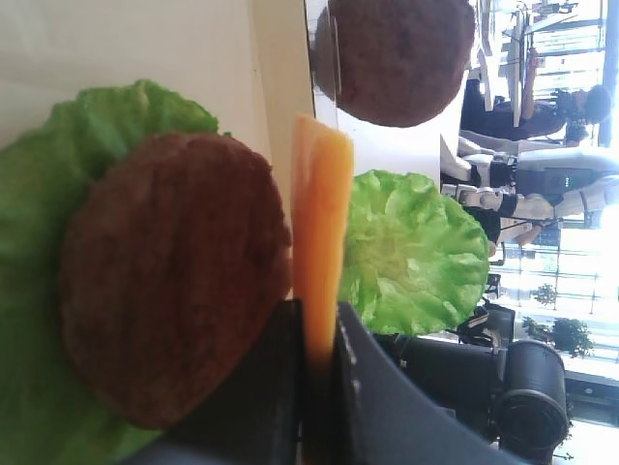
Relative to the camera, the spot at pixel <158, 233> sits at a depth of 12.3cm.
The z-distance from the camera to the spot at pixel <556, 292> is 422.0cm.
The camera sees the spot at pixel <569, 197> at a depth of 125.2cm.
From the camera's viewpoint, the farther of the spot at pixel <577, 272> and the spot at pixel <270, 326> is the spot at pixel <577, 272>.
The extra depth of the spot at pixel <194, 69> over the spot at pixel <27, 160> is 8.4cm.
